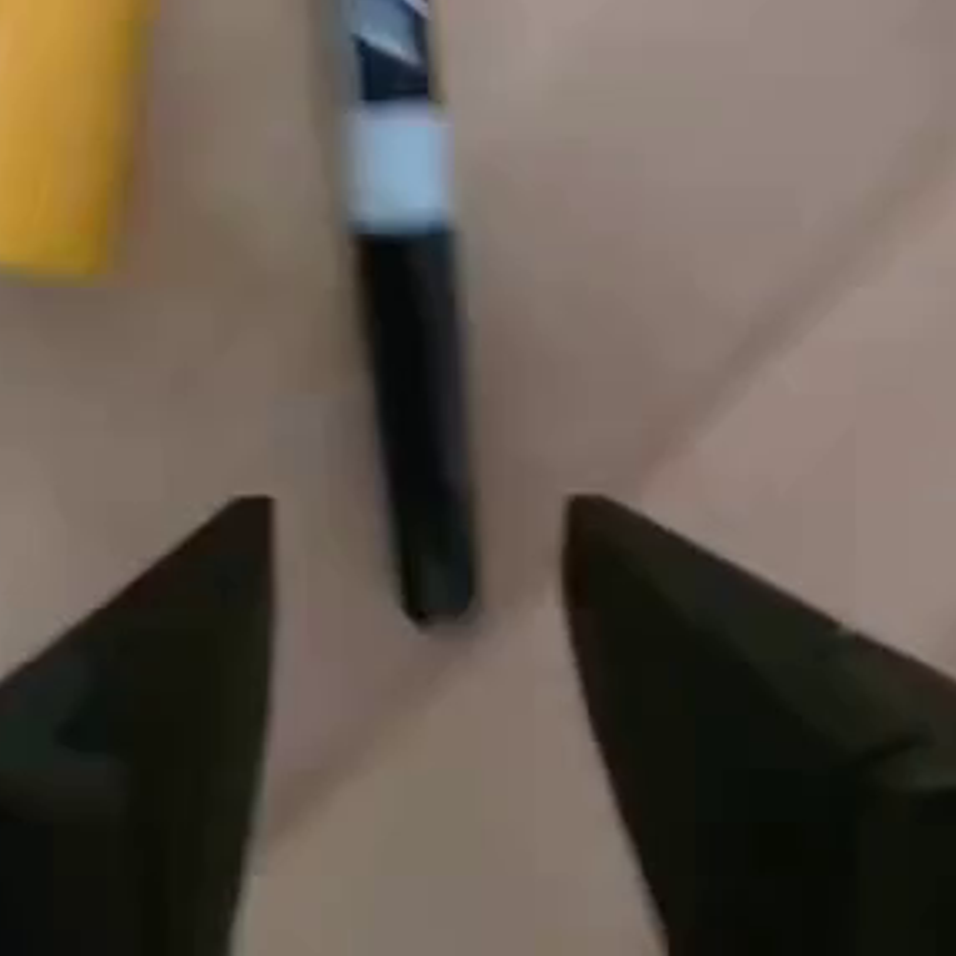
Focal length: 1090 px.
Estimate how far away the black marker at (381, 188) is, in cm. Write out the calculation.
Physical size ≈ 1.1 cm
Edge pixels: (341, 192), (444, 182)
Size in the image = sqrt((444 - 341)^2 + (192 - 182)^2) = 103 px
Depth = focal length * physical size / size in the image = 1090 * 1.1 / 103 = 11.6 cm
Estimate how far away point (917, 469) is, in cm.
14.2
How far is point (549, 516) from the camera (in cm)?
13.7
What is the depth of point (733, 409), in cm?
13.7
